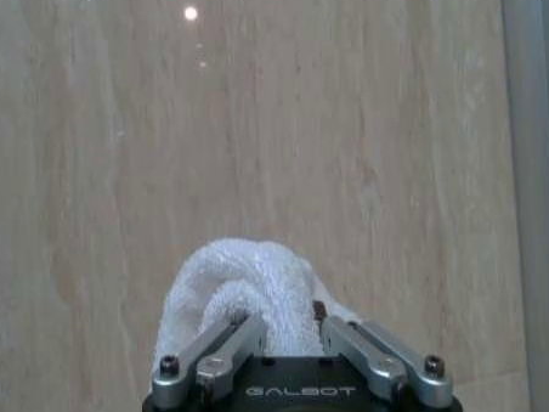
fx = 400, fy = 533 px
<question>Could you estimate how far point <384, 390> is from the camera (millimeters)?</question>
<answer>approx. 126 mm</answer>
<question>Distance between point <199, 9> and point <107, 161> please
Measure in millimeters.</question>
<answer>approx. 118 mm</answer>
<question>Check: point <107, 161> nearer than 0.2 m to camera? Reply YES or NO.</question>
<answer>NO</answer>
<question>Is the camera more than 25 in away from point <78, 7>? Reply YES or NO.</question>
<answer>NO</answer>
